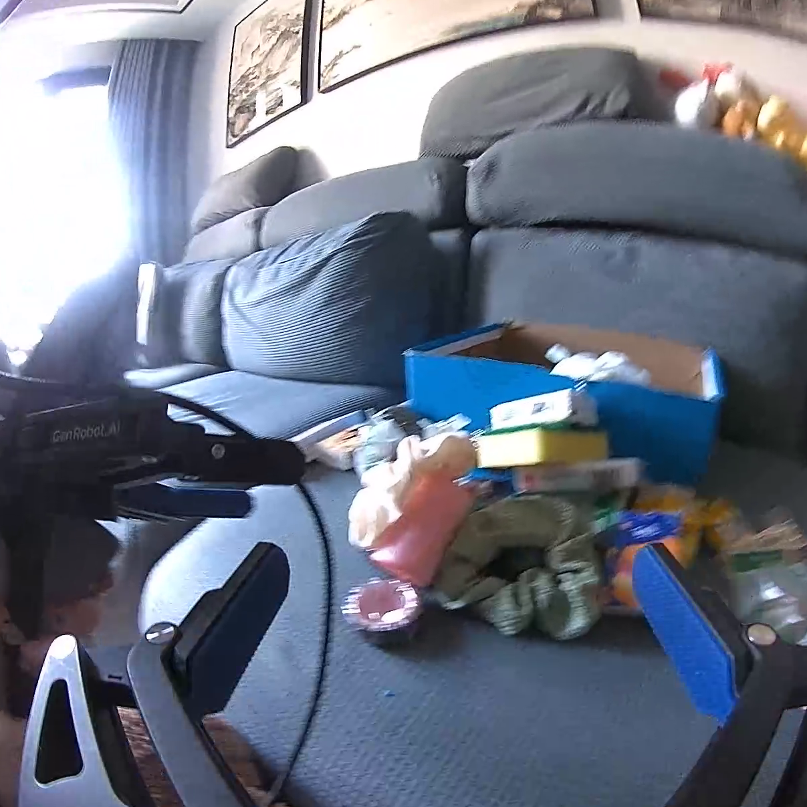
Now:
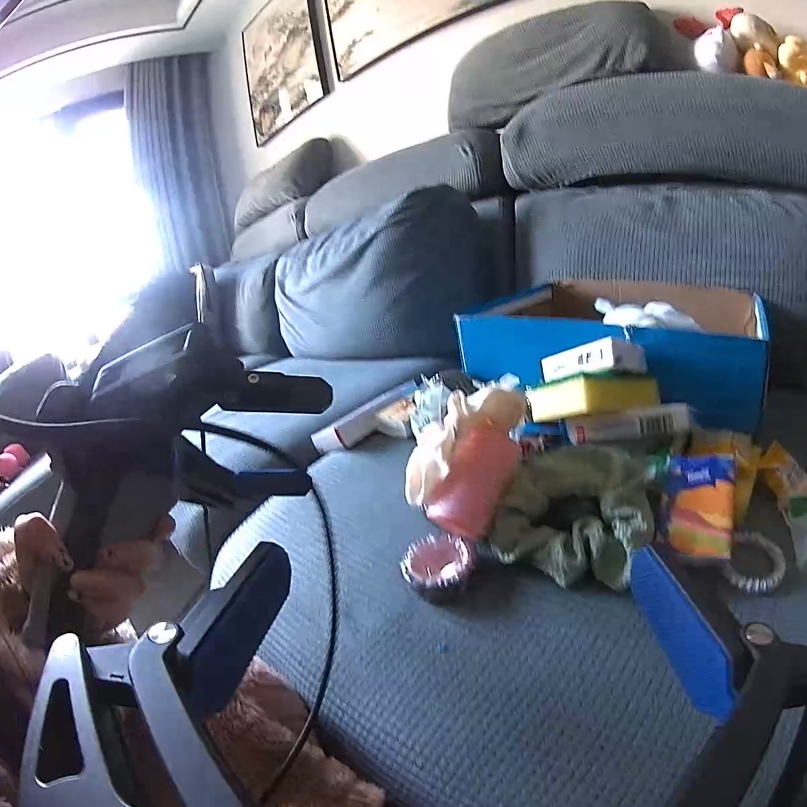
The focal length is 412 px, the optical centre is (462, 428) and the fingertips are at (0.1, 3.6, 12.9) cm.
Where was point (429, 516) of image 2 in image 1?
[373, 559]
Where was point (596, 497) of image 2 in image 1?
[544, 549]
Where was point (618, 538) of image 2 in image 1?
[565, 591]
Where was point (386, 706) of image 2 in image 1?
[333, 750]
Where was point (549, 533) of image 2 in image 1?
[497, 583]
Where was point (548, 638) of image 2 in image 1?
[496, 686]
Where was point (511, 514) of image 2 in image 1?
[459, 562]
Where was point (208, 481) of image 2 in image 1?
[144, 507]
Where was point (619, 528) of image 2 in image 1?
[566, 581]
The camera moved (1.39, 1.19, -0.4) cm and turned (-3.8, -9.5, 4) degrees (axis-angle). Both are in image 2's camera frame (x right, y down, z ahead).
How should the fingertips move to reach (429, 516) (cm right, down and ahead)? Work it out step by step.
In image 1: (373, 559)
Lens distortion: too large to triangulate
Depth ≈ 25.5 cm
Right of the camera ≈ -2.1 cm
Down from the camera ≈ 5.6 cm
From the fingertips = (right, down, depth) − fingertips = (-2.1, 5.6, 25.5) − (0.1, 3.6, 12.9) = (-2.2, 2.0, 12.6) cm
Between the fingers? no
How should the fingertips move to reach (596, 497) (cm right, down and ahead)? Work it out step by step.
In image 1: (544, 549)
Lens distortion: too large to triangulate
Depth ≈ 24.8 cm
Right of the camera ≈ 8.5 cm
Down from the camera ≈ 4.4 cm
From the fingertips = (right, down, depth) − fingertips = (8.5, 4.4, 24.8) − (0.1, 3.6, 12.9) = (8.4, 0.8, 11.9) cm
Between the fingers? no
